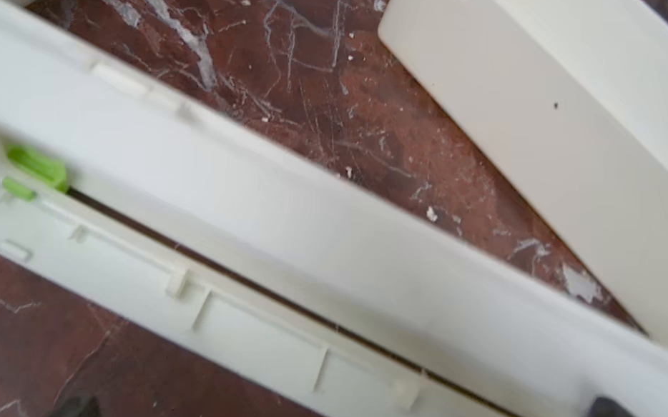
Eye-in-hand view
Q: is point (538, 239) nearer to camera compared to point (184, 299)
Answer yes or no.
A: No.
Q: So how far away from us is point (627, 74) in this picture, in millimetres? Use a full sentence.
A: Measured from the camera, point (627, 74) is 252mm away.
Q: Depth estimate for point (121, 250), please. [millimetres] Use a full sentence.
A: As far as I can tell, point (121, 250) is 174mm from the camera.
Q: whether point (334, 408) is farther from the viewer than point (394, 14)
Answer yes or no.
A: No.
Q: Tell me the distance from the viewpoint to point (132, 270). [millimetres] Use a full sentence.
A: The distance from the camera to point (132, 270) is 174mm.
